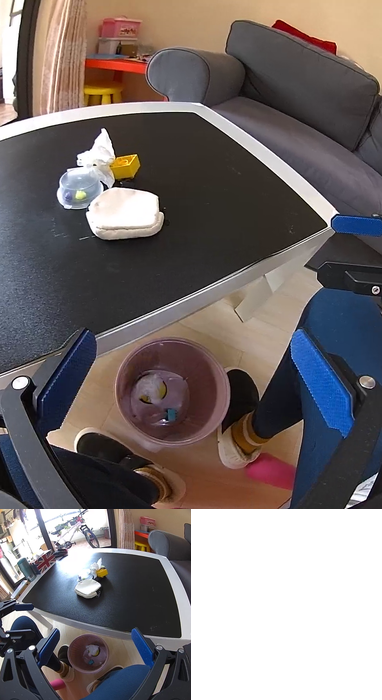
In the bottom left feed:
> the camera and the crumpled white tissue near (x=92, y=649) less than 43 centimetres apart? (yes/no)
No.
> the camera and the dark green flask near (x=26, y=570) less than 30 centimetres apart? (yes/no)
No.
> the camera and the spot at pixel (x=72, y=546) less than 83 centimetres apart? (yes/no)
No.
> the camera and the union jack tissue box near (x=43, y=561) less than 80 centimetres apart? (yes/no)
Yes.
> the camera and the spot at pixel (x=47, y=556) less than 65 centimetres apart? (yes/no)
Yes.
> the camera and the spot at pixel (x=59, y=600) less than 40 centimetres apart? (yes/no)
Yes.
